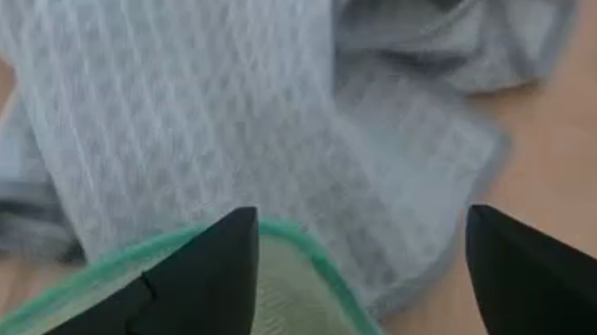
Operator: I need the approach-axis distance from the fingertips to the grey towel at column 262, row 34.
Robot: Around 2.1in.
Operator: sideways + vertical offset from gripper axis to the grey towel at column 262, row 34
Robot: 1.0in left, 1.3in up.
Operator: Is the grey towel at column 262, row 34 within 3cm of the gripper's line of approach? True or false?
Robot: False.
